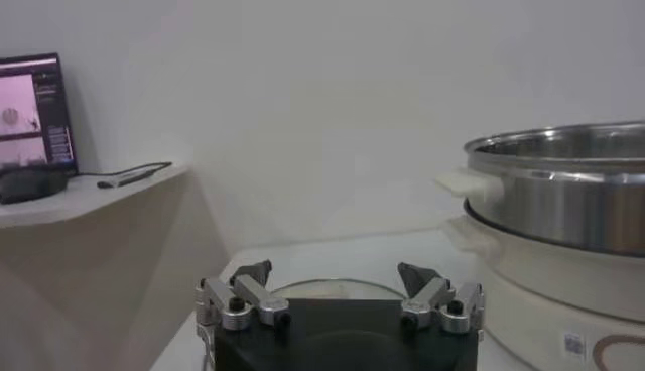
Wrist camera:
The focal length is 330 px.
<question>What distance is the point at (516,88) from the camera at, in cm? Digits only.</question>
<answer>67</answer>
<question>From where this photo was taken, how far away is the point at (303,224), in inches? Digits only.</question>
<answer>29</answer>
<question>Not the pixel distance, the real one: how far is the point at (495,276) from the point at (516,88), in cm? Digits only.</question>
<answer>47</answer>
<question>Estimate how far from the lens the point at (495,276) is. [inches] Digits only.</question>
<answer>14</answer>
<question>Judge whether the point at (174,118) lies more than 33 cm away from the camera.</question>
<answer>yes</answer>
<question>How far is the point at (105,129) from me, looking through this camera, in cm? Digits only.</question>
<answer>72</answer>
